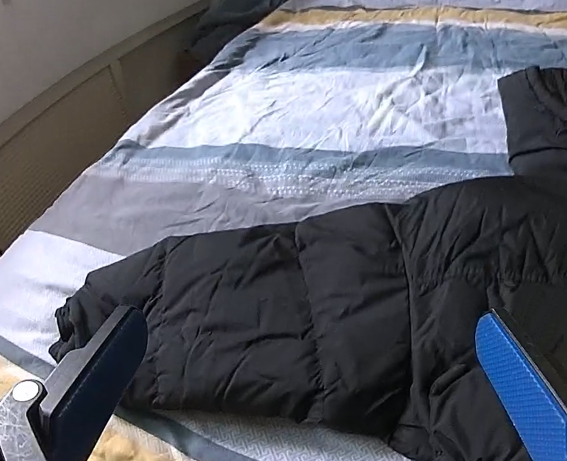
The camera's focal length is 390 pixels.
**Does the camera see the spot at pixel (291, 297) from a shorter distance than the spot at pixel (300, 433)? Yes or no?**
No.

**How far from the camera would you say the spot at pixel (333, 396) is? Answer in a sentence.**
It's 252 mm away.

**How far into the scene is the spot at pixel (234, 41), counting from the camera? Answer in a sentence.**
The spot at pixel (234, 41) sits about 1050 mm away.

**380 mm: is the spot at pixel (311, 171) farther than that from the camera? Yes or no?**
Yes.

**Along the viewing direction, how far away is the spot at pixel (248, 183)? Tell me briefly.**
533 mm or so.

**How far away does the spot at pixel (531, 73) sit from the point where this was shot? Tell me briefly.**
Maybe 398 mm.

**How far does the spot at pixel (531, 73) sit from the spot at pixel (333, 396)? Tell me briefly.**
Just about 452 mm.

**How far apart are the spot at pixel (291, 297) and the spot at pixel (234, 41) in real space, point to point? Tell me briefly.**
About 963 mm, straight-line.

